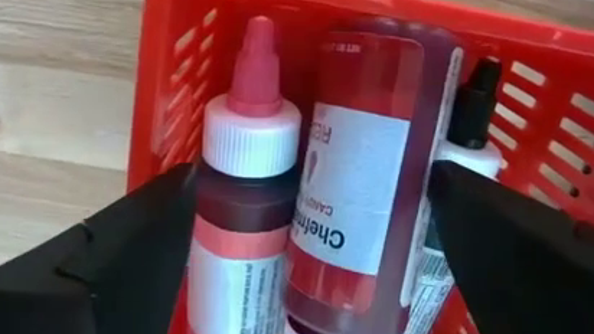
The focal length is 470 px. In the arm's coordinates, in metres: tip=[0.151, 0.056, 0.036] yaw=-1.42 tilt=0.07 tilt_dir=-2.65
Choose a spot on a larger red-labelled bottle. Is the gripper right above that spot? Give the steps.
Larger red-labelled bottle: pixel (362, 197)
Spot straight below the gripper: (327, 187)
Offset right in the picture ≈ 0.008 m
Offset up in the picture ≈ 0.000 m
Picture right, in the arm's axes = (cos(yaw), sin(yaw)) = (cos(-1.42), sin(-1.42)) = (0.150, -0.989)
Picture up, in the arm's axes = (-sin(yaw), cos(yaw)) = (0.989, 0.150)
Move = offset right * picture right + offset up * picture up = 0.008 * (0.150, -0.989) + 0.000 * (0.989, 0.150) = (0.001, -0.008) m
Goal = tip + move = (0.151, 0.056) + (0.001, -0.008) = (0.152, 0.048) m
Distance to move = sqrt(0.001^2 + (-0.008)^2) = 0.008 m
Lined up (within 0.02 m)? 0.008 < 0.02, so yes
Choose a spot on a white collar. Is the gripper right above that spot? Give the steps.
White collar: pixel (251, 146)
Spot straight below the gripper: (327, 187)
Offset right in the picture ≈ -0.018 m
Offset up in the picture ≈ 0.008 m
Picture right, in the arm's axes = (cos(yaw), sin(yaw)) = (cos(-1.42), sin(-1.42)) = (0.150, -0.989)
Picture up, in the arm's axes = (-sin(yaw), cos(yaw)) = (0.989, 0.150)
Move = offset right * picture right + offset up * picture up = -0.018 * (0.150, -0.989) + 0.008 * (0.989, 0.150) = (0.005, 0.019) m
Goal = tip + move = (0.151, 0.056) + (0.005, 0.019) = (0.156, 0.075) m
Distance to move = sqrt(0.005^2 + 0.019^2) = 0.01965 m
Lined up (within 0.02 m)? 0.01965 < 0.02, so yes
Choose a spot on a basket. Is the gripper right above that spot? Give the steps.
Basket: pixel (571, 82)
Spot straight below the gripper: (327, 187)
Offset right in the picture ≈ 0.065 m
Offset up in the picture ≈ 0.017 m
Picture right, in the arm's axes = (cos(yaw), sin(yaw)) = (cos(-1.42), sin(-1.42)) = (0.150, -0.989)
Picture up, in the arm's axes = (-sin(yaw), cos(yaw)) = (0.989, 0.150)
Move = offset right * picture right + offset up * picture up = 0.065 * (0.150, -0.989) + 0.017 * (0.989, 0.150) = (0.027, -0.062) m
Goal = tip + move = (0.151, 0.056) + (0.027, -0.062) = (0.178, -0.006) m
Distance to move = sqrt(0.027^2 + (-0.062)^2) = 0.068 m
Lined up (within 0.02 m)? 0.068 >= 0.02, so no
